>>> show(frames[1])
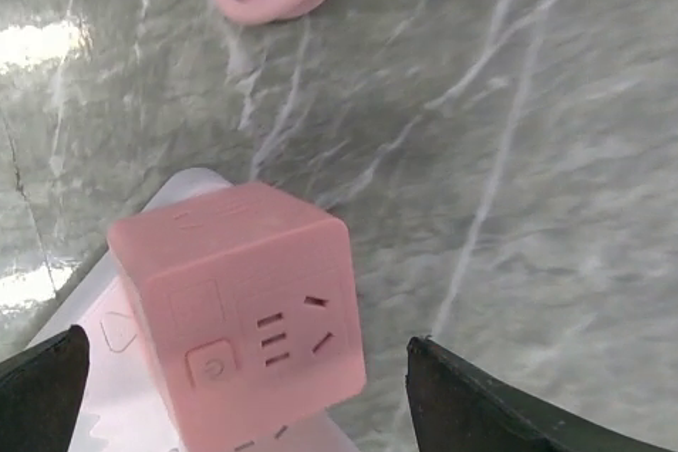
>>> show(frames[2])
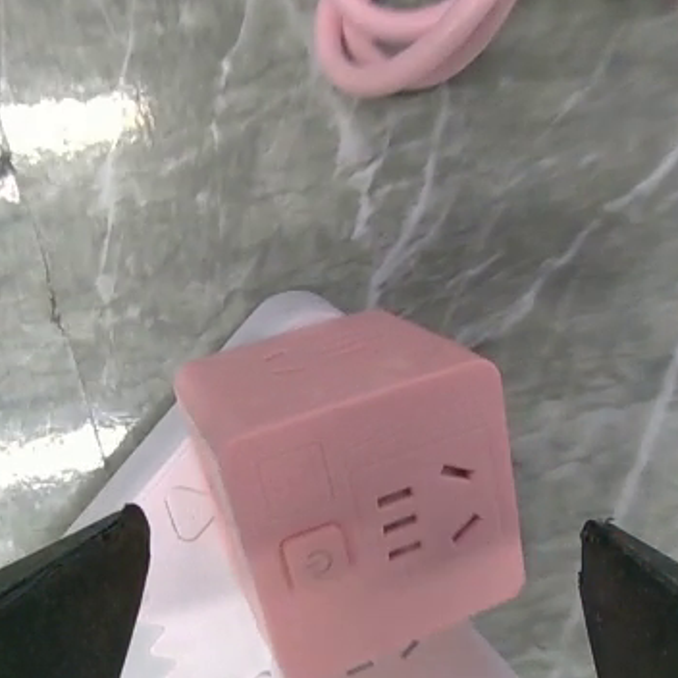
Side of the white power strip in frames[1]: left.
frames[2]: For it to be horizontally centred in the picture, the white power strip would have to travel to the right.
